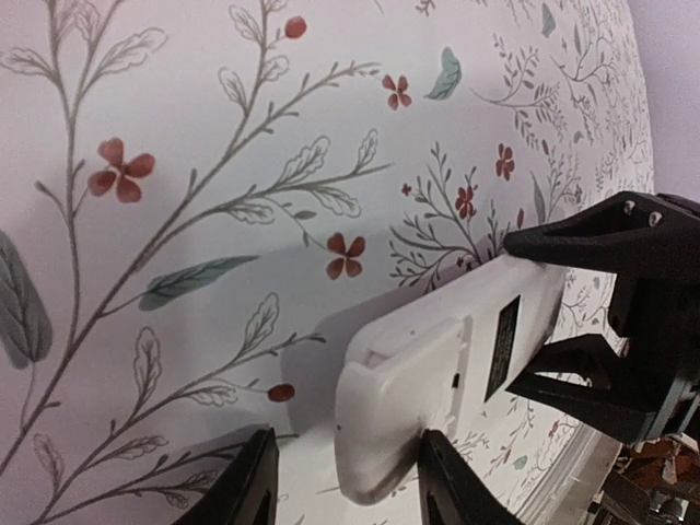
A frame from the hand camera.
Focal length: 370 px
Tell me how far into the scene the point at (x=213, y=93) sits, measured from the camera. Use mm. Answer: Roughly 77 millimetres from the viewpoint.
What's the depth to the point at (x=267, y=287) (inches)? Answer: Around 3.6 inches.
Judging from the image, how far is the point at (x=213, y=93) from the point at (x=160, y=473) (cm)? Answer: My estimate is 9.5 centimetres.
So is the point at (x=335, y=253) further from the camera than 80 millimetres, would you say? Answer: Yes
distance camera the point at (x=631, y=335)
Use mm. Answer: Roughly 144 millimetres from the viewpoint.
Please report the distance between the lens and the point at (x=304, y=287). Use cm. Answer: Roughly 9.8 centimetres from the viewpoint.
